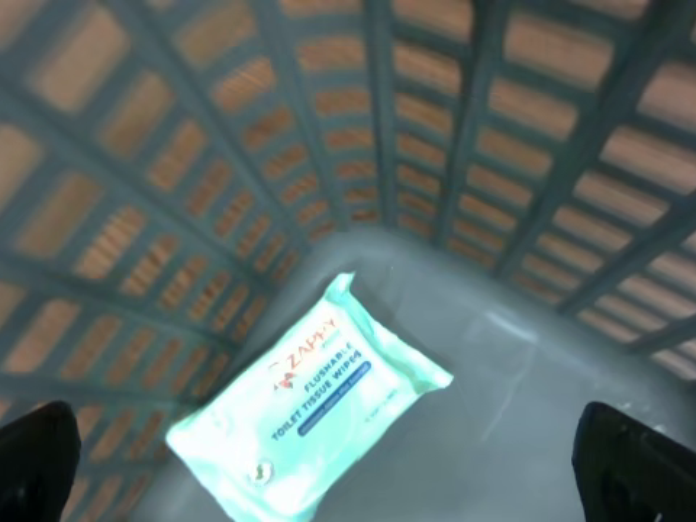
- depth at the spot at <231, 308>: 23.3 cm
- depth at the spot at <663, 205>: 14.0 cm
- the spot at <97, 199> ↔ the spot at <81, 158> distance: 1.5 cm
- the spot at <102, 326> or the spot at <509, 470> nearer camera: The spot at <102, 326>
